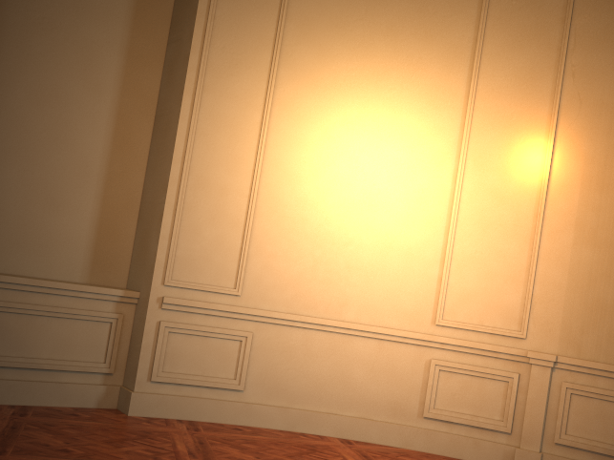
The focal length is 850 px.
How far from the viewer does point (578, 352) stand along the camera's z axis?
592 cm

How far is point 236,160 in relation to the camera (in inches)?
259

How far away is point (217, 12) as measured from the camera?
6.58 metres

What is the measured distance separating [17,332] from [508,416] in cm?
355

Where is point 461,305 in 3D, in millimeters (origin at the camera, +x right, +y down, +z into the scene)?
(1181, 581, 6386)

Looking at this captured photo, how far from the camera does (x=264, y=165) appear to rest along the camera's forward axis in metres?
6.63

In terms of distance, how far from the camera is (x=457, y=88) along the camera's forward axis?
658 cm

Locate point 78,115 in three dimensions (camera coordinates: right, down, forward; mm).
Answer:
(-1690, -851, 6658)

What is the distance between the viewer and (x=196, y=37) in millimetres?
6525

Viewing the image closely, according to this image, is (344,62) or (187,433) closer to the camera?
(187,433)

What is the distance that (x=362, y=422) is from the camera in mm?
6461

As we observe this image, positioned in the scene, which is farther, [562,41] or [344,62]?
[344,62]

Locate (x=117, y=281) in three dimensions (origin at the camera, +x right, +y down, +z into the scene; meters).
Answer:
(-1.45, 0.40, 6.83)

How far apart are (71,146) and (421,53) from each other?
9.04ft

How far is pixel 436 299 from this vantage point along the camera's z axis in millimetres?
6452

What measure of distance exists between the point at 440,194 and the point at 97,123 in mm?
2668

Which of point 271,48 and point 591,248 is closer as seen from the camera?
point 591,248

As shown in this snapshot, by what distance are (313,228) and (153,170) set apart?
132 centimetres

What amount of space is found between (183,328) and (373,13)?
112 inches

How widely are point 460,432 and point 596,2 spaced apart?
11.2ft

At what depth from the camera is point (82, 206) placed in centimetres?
669
